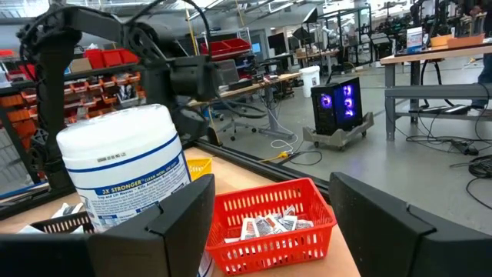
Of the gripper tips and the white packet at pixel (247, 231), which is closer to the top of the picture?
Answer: The gripper tips.
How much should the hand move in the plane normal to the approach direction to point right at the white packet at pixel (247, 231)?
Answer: Left: 10 mm, then down: 174 mm.
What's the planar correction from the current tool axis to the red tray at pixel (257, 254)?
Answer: Right: 2 mm, then down: 167 mm.
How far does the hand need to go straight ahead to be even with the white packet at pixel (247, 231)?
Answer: 171 mm.
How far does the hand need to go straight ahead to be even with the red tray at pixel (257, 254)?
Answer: 124 mm.
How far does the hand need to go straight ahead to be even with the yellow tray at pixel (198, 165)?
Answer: 388 mm.
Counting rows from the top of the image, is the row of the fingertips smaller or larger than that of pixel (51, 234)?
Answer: Smaller.
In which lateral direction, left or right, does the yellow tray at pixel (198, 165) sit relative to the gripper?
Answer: Left.
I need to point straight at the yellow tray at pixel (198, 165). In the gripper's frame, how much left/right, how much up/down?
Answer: Left: 114 mm, then down: 184 mm.
